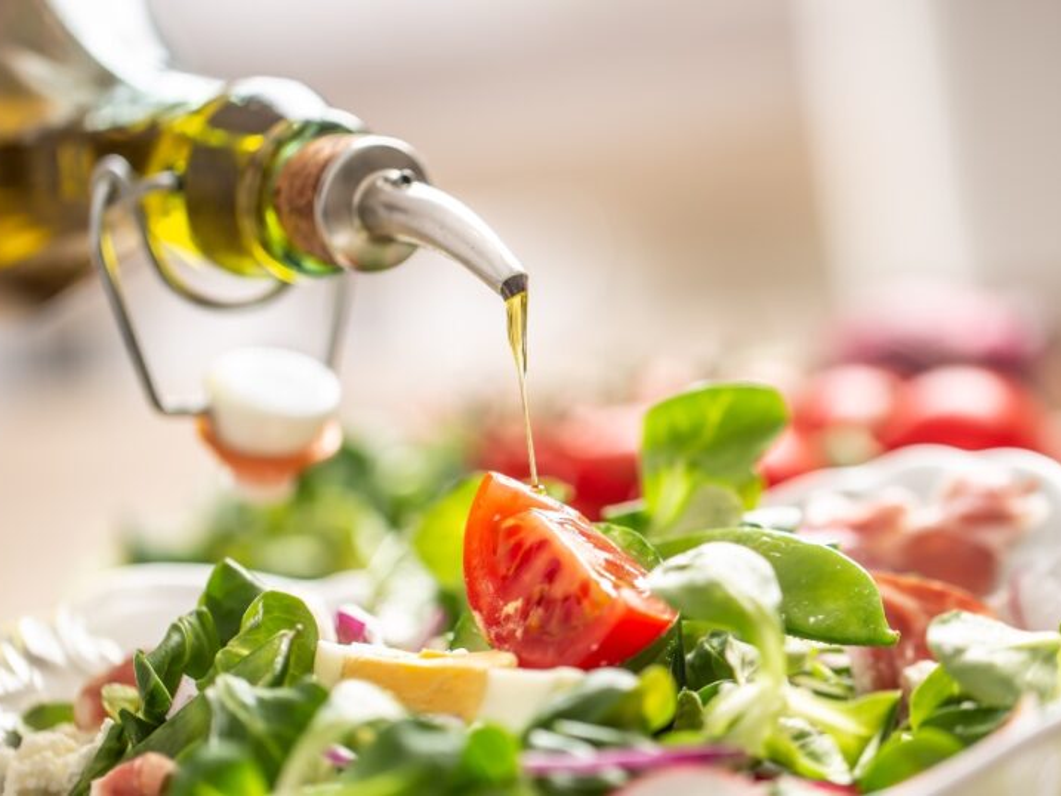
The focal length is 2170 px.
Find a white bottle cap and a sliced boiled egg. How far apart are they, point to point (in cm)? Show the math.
White bottle cap: pixel (270, 401), depth ≈ 48.5 cm
Sliced boiled egg: pixel (450, 681), depth ≈ 36.5 cm
Offset in the image plane ≈ 6.9 cm
Depth offset = 48.5 - 36.5 = 12.0 cm
Distance = √(offset in the image plane² + depth offset²) = √(6.9² + 12.0²) = 13.8 cm
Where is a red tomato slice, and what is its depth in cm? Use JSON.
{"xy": [554, 583], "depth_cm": 38.2}
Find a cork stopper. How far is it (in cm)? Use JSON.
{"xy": [307, 191], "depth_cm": 44.4}
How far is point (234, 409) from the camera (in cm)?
48.6
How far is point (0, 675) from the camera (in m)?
0.440
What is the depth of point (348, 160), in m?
0.431
